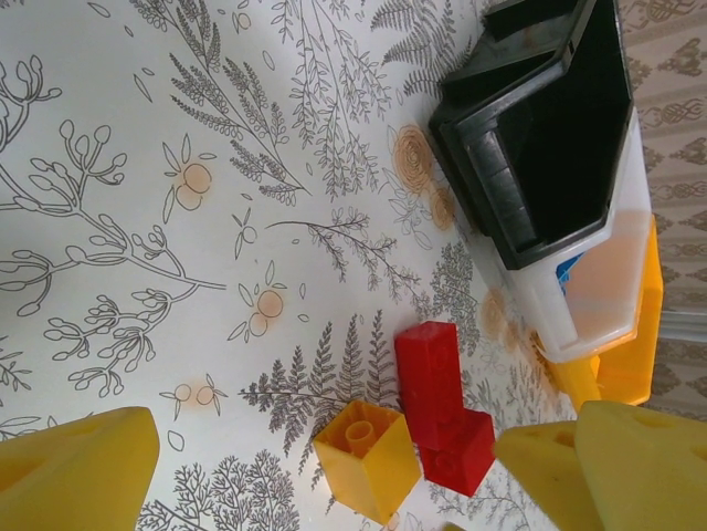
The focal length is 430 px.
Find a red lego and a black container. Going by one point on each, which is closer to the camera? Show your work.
Red lego: at (425, 349), depth ≈ 22.5 cm
Black container: at (528, 124), depth ≈ 37.6 cm
Compare the depths: 22.5 < 37.6
Closer: red lego
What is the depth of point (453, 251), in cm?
29.0
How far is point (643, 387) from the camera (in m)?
0.418
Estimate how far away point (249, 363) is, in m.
0.173
